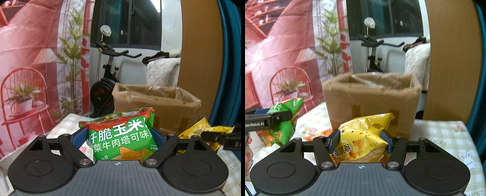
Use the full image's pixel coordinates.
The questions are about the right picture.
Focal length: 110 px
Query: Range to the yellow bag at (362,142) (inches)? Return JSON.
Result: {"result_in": 4.3}
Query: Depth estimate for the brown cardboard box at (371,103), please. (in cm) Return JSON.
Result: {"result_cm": 30.2}
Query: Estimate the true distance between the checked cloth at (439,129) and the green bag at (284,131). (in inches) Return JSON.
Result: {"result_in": 22.1}
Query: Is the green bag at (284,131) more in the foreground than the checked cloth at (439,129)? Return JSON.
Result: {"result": true}
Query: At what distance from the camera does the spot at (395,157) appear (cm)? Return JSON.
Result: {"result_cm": 6.4}
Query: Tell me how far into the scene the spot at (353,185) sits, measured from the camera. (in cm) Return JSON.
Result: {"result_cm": 4.2}
